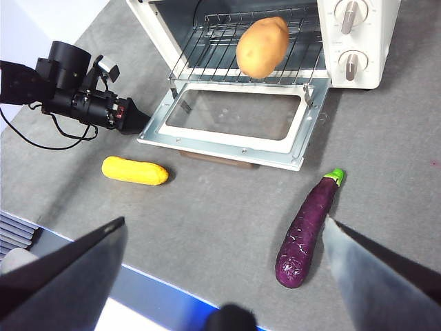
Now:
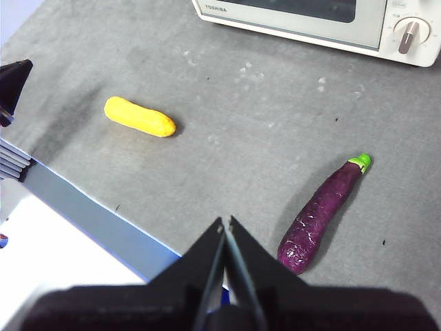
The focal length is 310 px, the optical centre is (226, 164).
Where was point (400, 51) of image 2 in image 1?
[347, 78]
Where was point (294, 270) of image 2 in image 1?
[292, 282]
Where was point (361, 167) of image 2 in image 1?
[335, 179]
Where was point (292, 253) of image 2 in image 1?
[287, 266]
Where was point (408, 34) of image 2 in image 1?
[350, 64]
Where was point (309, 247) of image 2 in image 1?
[301, 258]
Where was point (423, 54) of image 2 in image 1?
[368, 78]
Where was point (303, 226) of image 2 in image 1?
[293, 240]
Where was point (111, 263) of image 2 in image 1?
[121, 311]
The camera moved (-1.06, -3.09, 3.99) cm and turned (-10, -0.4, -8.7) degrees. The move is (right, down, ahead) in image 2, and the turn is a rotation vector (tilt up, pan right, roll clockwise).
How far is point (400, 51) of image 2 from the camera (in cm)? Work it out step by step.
Same point in image 1: (347, 78)
Lens distortion: small
With the camera's turn undone = (347, 78) rotated by (10, 0.4, 8.7) degrees = (374, 37)
Shift in x = 374 − 400 = -26 px
Pixels from centre = 374 − 226 = 148 px
Depth = (focal length × move right − pixels from centre × move ahead) / shift = (310 × (-1.06) − 148 × 3.99) / (-26) = (-328.6 − 590.52) / (-26) = -919.12 / (-26) = 35.4 cm
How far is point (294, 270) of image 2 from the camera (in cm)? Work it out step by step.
Same point in image 1: (292, 282)
Lens distortion: small
With the camera's turn undone = (292, 282) rotated by (10, 0.4, 8.7) degrees = (277, 232)
Shift in y = 232 − 270 = -38 px
Pixels from centre = 232 − 164 = 68 px
Depth = (focal length × move down − pixels from centre × move ahead) / shift = (310 × (-3.09) − 68 × 3.99) / (-38) = (-957.9 − 271.32) / (-38) = -1229.22 / (-38) = 32.3 cm
